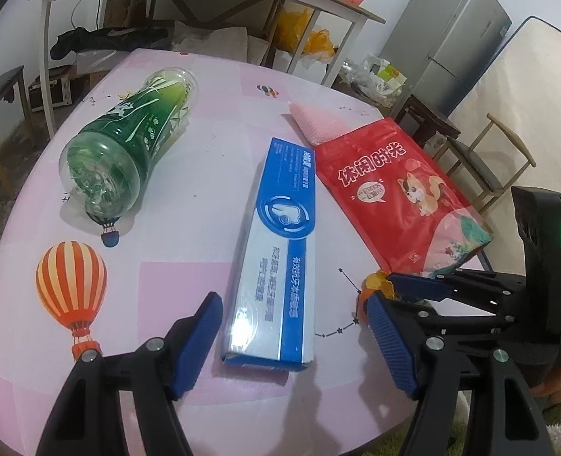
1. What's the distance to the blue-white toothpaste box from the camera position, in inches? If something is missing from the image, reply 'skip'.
6.0 in
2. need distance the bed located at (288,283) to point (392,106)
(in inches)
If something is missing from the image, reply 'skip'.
skip
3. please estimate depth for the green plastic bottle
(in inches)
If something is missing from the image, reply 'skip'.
5.5 in
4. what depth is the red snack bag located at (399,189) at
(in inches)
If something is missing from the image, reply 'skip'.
9.9 in
